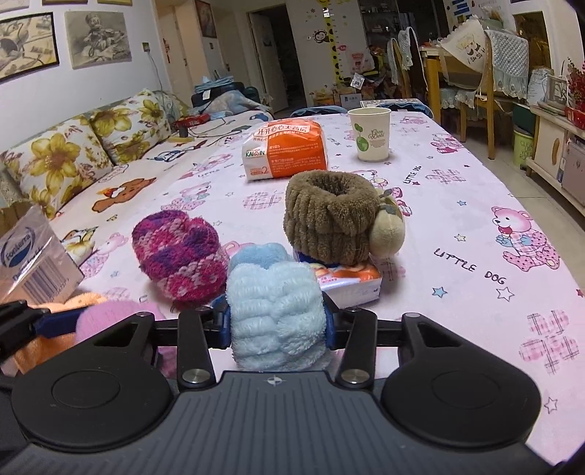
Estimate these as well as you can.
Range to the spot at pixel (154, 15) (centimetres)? That's 158.1 cm.
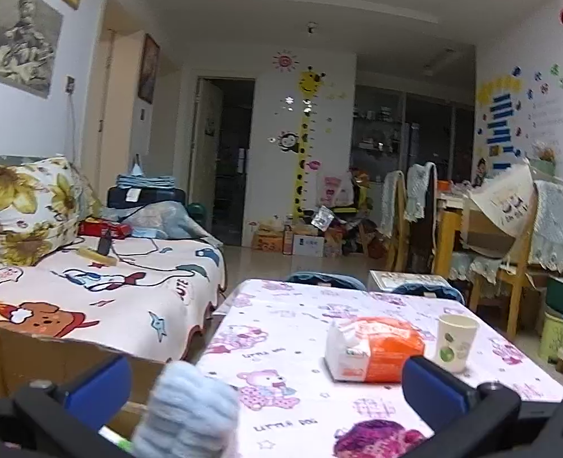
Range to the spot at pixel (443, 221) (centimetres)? That's 216.7 cm.
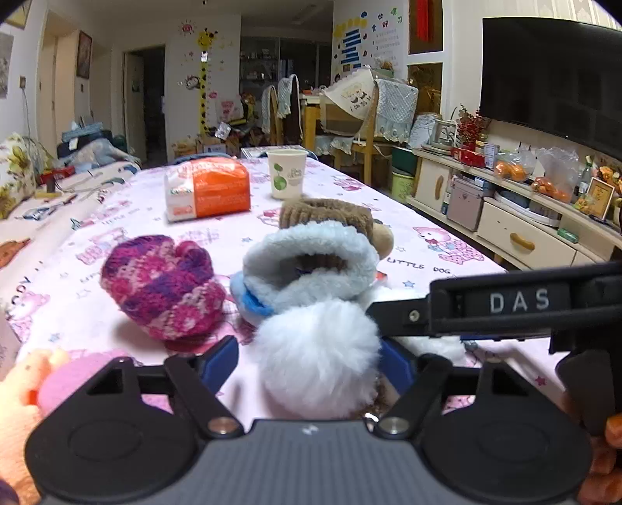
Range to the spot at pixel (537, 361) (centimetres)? That's 16.7 cm.
